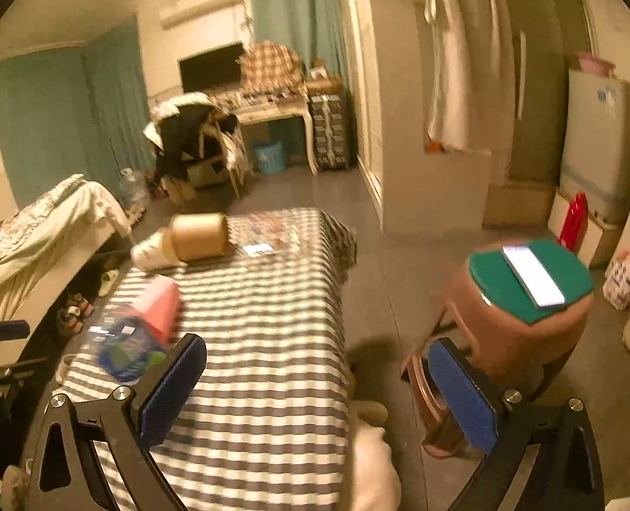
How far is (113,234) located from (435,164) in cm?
206.4

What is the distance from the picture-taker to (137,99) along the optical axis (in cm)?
228.4

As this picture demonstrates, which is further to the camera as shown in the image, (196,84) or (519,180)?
(196,84)

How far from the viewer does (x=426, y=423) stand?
0.584m

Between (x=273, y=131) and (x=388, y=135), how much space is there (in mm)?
1710

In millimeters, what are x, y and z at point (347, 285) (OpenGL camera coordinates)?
(136, -127, -1114)

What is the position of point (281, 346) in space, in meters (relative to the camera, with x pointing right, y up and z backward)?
(-0.037, -0.100, -0.282)

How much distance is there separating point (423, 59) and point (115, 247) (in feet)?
7.268

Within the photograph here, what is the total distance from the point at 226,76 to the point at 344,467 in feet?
9.635

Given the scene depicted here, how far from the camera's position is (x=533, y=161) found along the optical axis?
43.18 inches

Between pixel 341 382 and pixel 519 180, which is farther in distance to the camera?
pixel 519 180

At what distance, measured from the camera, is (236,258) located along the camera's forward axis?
1.459 ft

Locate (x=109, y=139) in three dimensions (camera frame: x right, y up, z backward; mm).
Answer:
(-2778, 1582, -2541)

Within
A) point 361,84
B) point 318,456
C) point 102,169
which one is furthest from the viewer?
point 102,169

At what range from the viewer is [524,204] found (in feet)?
4.067

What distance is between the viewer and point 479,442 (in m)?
0.055

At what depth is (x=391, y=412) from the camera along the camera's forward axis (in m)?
0.639

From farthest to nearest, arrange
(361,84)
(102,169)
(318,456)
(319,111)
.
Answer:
(102,169)
(319,111)
(361,84)
(318,456)

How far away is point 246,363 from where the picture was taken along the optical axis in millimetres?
265

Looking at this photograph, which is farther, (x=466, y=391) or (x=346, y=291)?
(x=346, y=291)

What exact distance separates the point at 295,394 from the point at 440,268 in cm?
107.8

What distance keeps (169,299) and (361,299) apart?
824mm

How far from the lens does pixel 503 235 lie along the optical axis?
127.0 centimetres
